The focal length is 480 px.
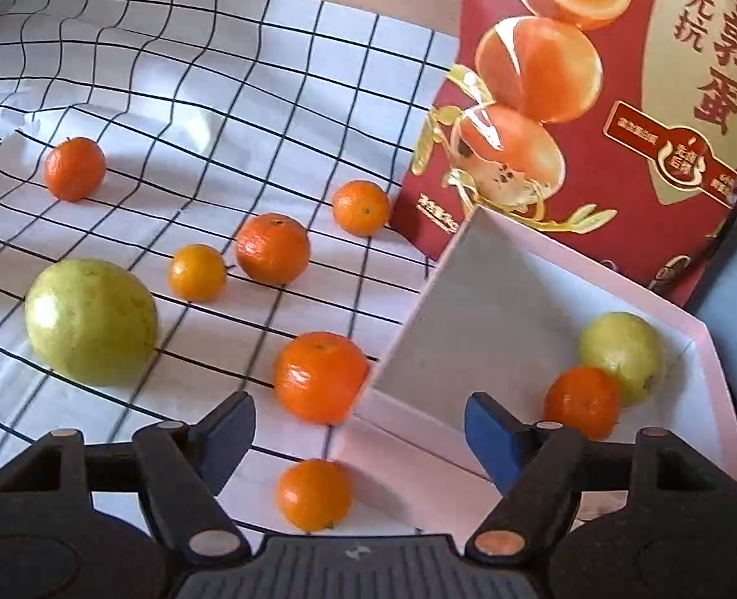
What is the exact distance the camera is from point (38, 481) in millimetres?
68

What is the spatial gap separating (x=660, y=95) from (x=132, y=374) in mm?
349

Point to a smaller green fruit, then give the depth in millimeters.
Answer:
(622, 356), 271 millimeters

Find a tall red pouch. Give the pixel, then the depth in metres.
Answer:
(612, 64), 0.258 metres

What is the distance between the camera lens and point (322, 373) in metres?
0.218

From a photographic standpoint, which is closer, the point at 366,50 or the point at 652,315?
the point at 652,315

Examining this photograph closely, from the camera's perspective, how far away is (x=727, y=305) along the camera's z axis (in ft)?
1.062

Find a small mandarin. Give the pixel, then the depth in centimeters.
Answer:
(314, 492), 18.0 centimeters

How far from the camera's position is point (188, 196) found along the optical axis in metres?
0.366

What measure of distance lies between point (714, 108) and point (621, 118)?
0.073 metres

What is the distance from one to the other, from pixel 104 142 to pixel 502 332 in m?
0.341

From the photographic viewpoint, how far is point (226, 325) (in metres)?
0.269

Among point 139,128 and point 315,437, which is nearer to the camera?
point 315,437

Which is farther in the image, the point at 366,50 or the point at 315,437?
the point at 366,50

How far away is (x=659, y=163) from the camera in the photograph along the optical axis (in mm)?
276

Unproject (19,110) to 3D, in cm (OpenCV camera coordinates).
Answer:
(-32.3, -17.4, 33.7)

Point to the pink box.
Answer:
[437, 330]

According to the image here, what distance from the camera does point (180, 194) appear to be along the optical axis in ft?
1.192

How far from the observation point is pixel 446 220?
36.4 centimetres

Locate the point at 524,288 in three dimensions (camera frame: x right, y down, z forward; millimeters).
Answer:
(110, -7, 330)

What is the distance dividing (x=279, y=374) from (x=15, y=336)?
151 mm
